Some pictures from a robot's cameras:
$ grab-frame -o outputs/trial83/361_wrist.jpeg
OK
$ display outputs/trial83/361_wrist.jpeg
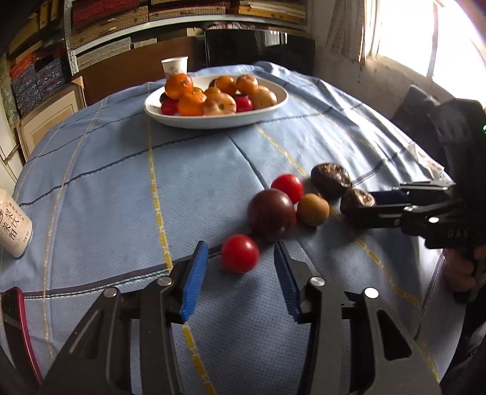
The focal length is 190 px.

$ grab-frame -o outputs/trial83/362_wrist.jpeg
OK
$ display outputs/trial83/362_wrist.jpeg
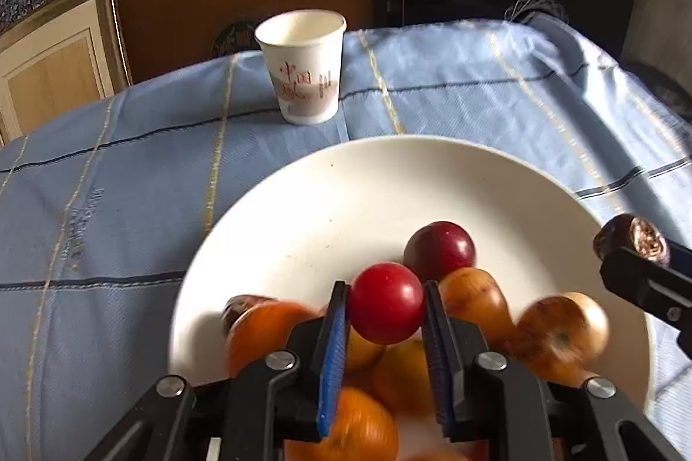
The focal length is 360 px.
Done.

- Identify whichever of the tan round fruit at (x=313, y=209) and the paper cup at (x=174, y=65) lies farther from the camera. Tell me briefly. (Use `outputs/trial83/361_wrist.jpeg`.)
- The more distant is the paper cup.
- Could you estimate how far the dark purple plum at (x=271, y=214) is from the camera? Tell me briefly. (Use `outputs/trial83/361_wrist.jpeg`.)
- Approximately 127 millimetres.
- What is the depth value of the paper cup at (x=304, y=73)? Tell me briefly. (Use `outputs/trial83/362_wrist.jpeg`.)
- That's 263 millimetres.
